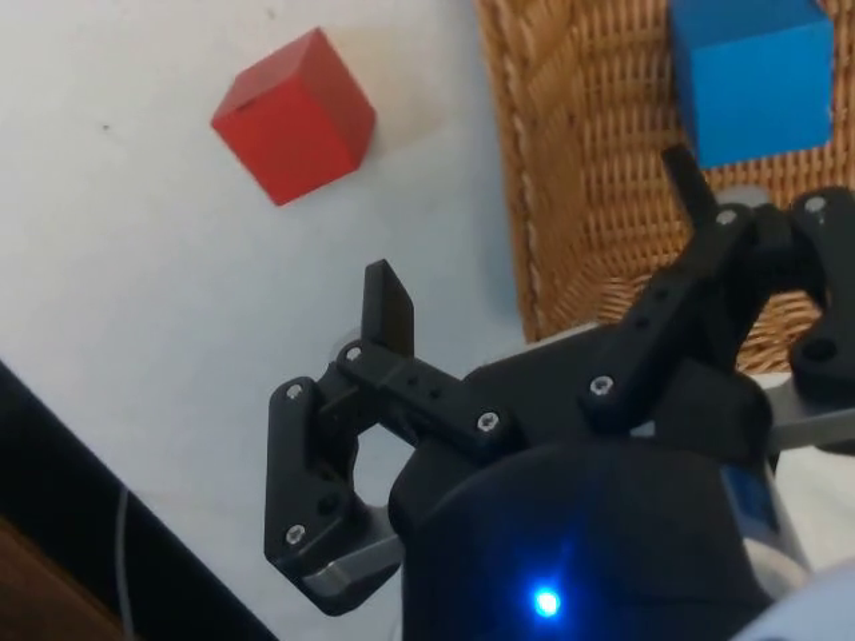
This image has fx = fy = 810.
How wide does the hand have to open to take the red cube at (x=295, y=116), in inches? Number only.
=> 2.6
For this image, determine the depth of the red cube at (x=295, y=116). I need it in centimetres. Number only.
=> 34.7
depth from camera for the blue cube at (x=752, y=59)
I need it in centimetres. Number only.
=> 29.3
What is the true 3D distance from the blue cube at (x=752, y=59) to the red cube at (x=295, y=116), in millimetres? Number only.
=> 181
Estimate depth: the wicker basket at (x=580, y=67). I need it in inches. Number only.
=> 14.1
